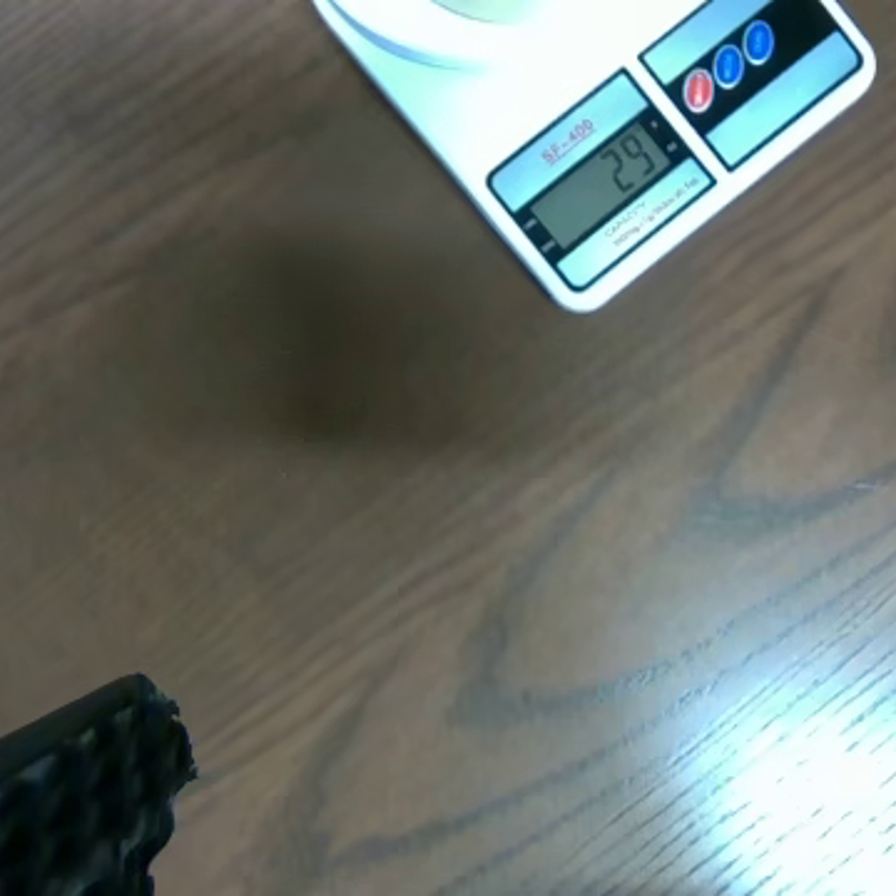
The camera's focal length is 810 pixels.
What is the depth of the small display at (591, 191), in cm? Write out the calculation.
Actual size ≈ 5.1 cm
Edge pixels: (547, 227), (654, 142)
Size in the image = √((654 − 547)² + (227 − 142)²) = 137 px
Distance = focal length × actual size ÷ size in the image = 810 × 5.1 ÷ 137 = 30.2 cm
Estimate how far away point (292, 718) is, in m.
0.304
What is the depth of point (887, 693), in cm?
29.5
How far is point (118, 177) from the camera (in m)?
0.326
